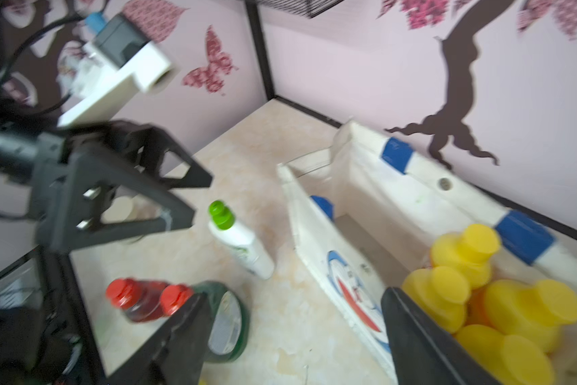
If this image were mirrored left-to-right, would the smooth yellow cap at column 450, row 284 then be to the right or left of the white bottle at column 236, row 236?
A: left
B: right

A: left

If a visual-servo error is the smooth yellow cap at column 450, row 284's pixel position minus the white bottle at column 236, row 236's, does the x part of that error point right or left?
A: right
B: left

A: right

If a lamp at the camera lit two equally pale objects, which would get more light, the smooth yellow cap at column 450, row 284 or the white bottle at column 236, row 236?
A: the smooth yellow cap
B: the white bottle

A: the smooth yellow cap

If the rule is 'grab the smooth yellow cap at column 450, row 284 unless it is farther from the camera than the white bottle at column 236, row 236', should the smooth yellow cap at column 450, row 284 be grabbed?
A: no
B: yes

B: yes

